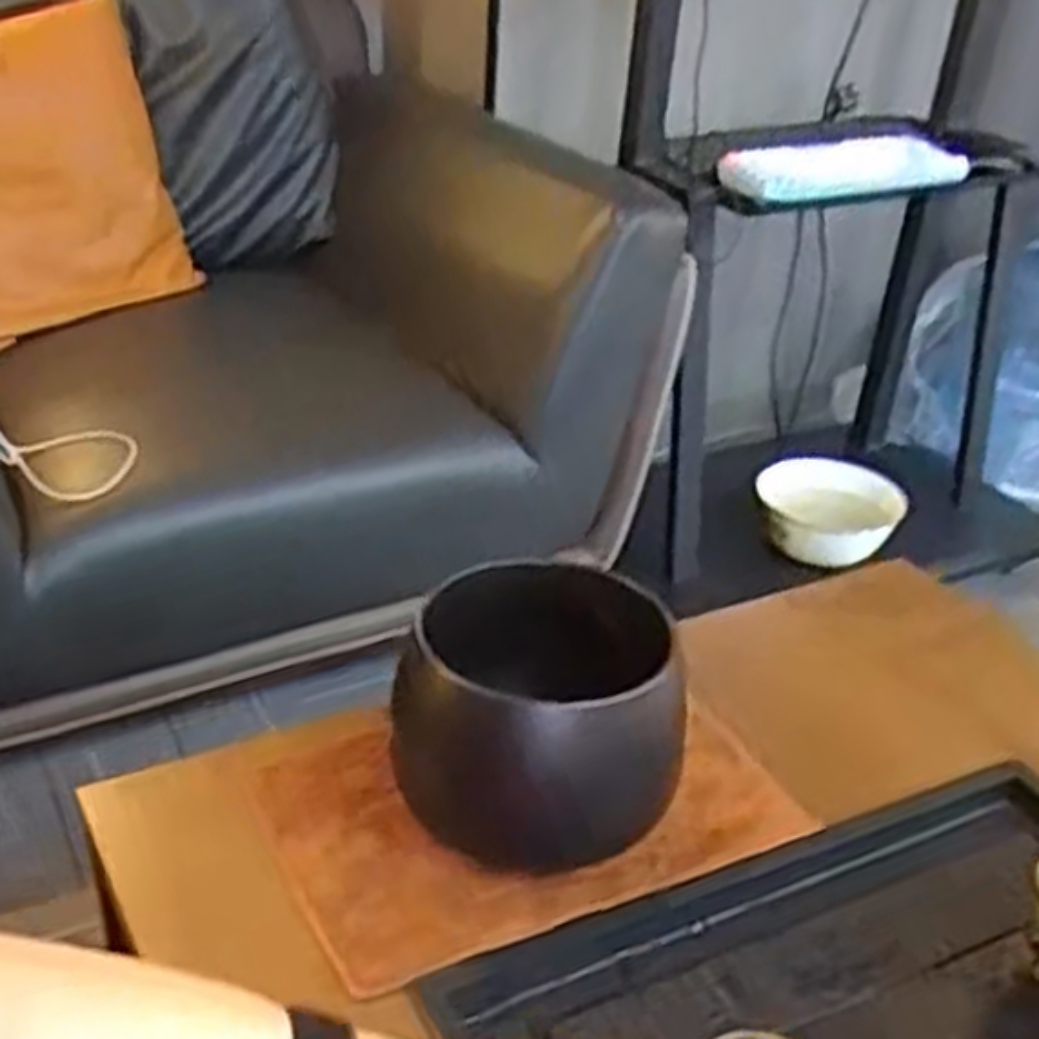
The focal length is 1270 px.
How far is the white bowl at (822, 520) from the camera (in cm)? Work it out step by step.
Opposite edges: (758, 503), (909, 503)
True size ≈ 21.0 cm
Size in the image = 909 − 758 = 151 px
Depth = focal length × true size / size in the image = 1270 × 21.0 / 151 = 176.6 cm
